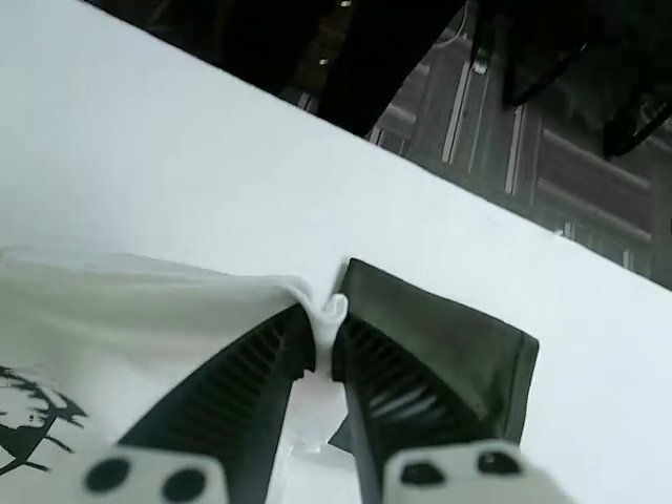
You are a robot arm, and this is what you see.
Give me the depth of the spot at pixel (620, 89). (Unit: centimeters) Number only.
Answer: 212.7
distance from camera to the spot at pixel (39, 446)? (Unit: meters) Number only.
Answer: 0.262
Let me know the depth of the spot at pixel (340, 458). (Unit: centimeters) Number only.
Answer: 36.1
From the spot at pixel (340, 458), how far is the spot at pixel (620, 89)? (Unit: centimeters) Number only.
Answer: 232.5
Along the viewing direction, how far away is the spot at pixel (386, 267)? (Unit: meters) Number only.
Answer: 0.444
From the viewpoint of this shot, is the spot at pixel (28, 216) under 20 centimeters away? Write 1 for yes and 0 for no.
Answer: 0
